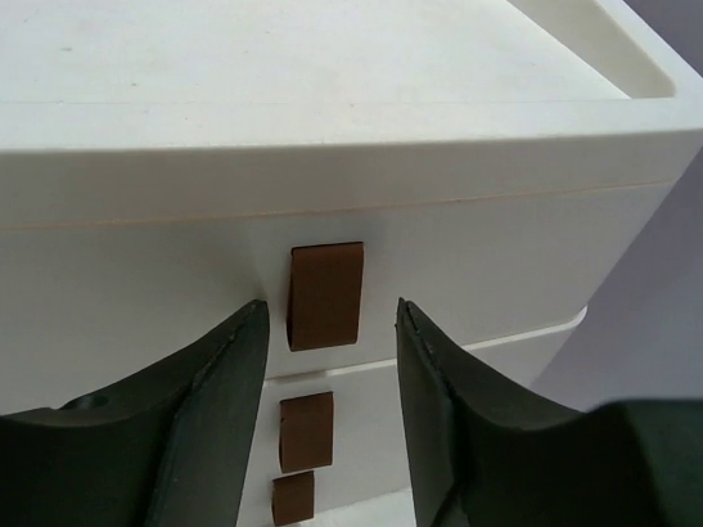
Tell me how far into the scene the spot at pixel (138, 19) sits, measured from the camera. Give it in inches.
Maybe 6.2 in.
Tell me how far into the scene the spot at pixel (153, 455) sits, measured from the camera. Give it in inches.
Maybe 2.5 in.
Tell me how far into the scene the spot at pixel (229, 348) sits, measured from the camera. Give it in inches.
Maybe 4.1 in.
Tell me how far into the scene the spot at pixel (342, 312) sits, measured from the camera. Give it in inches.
Maybe 5.7 in.
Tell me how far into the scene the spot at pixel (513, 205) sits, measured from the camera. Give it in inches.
Maybe 5.9 in.
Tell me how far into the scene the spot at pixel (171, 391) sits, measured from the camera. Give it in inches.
Maybe 3.2 in.
